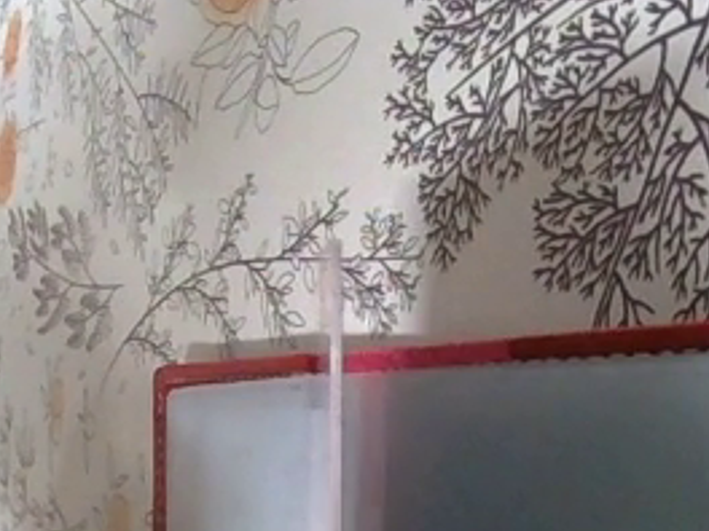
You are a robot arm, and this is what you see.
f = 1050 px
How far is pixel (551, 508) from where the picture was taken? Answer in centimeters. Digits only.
10.5
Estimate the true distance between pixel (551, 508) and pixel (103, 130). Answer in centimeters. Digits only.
18.5
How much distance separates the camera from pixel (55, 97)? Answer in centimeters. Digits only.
30.2
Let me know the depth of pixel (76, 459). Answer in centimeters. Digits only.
25.9
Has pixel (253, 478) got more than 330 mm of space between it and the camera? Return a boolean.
False
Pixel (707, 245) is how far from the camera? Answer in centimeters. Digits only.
10.1
